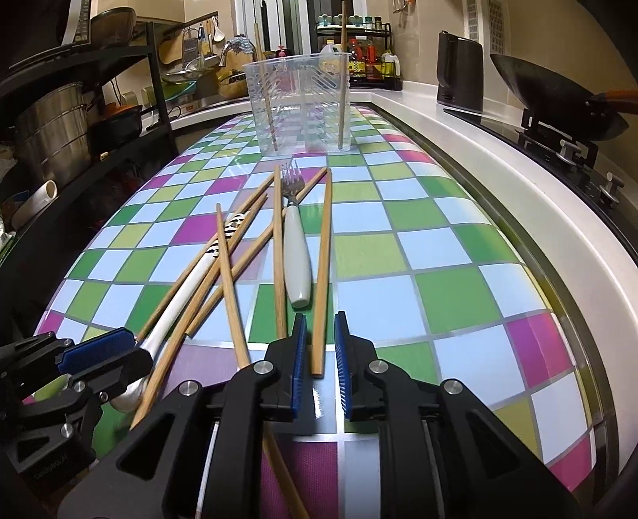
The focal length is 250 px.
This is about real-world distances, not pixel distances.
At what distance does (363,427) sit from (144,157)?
1.201 metres

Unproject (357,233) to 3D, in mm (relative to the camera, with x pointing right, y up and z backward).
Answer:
(31, 22, -190)

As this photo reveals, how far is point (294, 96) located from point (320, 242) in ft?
0.809

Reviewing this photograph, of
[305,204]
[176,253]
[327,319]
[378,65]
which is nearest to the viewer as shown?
[327,319]

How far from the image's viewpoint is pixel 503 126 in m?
0.352

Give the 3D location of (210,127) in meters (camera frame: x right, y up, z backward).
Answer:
(-0.430, 0.535, -0.802)

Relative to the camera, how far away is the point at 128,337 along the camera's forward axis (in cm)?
11.6

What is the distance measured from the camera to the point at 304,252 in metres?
0.164

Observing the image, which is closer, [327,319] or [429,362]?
[429,362]

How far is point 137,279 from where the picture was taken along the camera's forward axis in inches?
6.66

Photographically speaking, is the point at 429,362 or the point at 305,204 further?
the point at 305,204

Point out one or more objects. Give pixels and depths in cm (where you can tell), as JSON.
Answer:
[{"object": "checkered tablecloth", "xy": [438, 288], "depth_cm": 14.2}, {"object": "white-handled fork", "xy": [296, 256], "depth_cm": 16.0}, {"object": "black shelf rack", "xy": [119, 61]}, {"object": "white spoon", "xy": [187, 292], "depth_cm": 14.9}, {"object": "clear utensil holder", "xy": [301, 102]}]

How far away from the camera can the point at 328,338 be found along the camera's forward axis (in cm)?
12.6

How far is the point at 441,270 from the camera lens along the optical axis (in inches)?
6.00

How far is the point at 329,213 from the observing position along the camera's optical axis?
0.691ft

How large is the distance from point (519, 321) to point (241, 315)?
0.574 ft

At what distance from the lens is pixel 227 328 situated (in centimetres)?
13.4

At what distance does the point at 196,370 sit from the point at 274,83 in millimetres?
352
